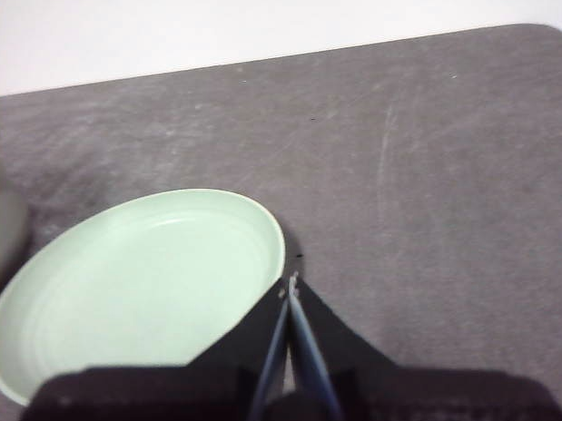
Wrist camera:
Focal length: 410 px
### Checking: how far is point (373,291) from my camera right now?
approximately 26.9 cm

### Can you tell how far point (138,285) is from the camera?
approximately 30.8 cm

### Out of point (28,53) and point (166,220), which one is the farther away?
point (28,53)

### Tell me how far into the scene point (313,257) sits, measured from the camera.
approximately 30.6 cm

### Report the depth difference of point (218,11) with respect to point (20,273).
approximately 40.2 cm

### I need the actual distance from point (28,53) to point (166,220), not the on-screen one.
approximately 64.8 cm

